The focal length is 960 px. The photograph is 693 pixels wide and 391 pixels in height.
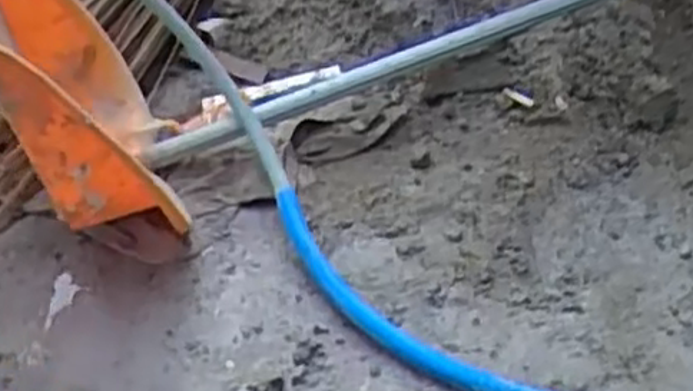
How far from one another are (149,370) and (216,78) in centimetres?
37.9

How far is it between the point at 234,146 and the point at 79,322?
0.225 meters

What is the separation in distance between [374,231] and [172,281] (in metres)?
0.180

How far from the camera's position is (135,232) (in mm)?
853

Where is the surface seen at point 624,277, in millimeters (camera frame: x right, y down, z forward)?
(230, 67, 807)

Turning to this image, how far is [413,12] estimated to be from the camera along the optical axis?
101.8cm

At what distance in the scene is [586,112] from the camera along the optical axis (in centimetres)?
92.8

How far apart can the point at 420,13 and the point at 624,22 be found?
8.10 inches

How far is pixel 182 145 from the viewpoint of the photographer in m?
0.912

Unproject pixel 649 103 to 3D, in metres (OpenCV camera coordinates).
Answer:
(0.290, -0.088, 0.937)

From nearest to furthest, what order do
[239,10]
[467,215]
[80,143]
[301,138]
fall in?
1. [80,143]
2. [467,215]
3. [301,138]
4. [239,10]

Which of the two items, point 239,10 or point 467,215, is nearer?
point 467,215

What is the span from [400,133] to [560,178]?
0.160 metres

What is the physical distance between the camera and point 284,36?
1.043 meters

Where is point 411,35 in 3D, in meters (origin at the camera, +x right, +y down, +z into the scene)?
(0.069, -0.170, 1.026)

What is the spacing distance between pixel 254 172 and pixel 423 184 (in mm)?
160

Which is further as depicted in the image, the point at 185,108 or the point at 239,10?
the point at 239,10

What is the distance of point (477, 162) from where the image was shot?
2.927 ft

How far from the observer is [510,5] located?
0.996 metres

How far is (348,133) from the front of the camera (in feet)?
3.088

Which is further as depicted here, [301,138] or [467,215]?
[301,138]

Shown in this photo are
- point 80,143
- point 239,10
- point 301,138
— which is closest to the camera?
point 80,143

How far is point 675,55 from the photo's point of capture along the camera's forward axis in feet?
3.203
